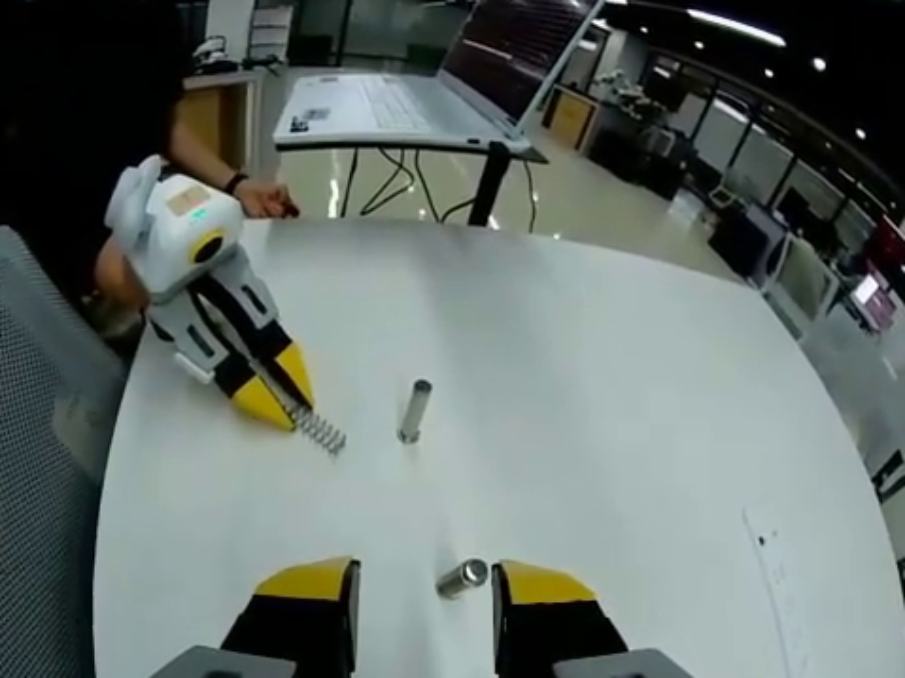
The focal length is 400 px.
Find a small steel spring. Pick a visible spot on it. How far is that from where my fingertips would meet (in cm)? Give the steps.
Where the fingertips would meet: pixel (429, 574), depth ≈ 12.5 cm
Small steel spring: pixel (312, 425), depth ≈ 28.6 cm
Ahead = object depth − fingertip depth = 28.6 − 12.5 = 16.1 cm
Right of the fingertips ≈ -8.1 cm
Down from the fingertips ≈ -3.7 cm
Straight-line distance = √(ahead² + right² + down²) = √(16.1² + (-8.1)² + (-3.7)²) = 18.4 cm
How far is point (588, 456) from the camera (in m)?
0.316
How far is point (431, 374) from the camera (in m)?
0.339
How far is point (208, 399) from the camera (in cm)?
28.2
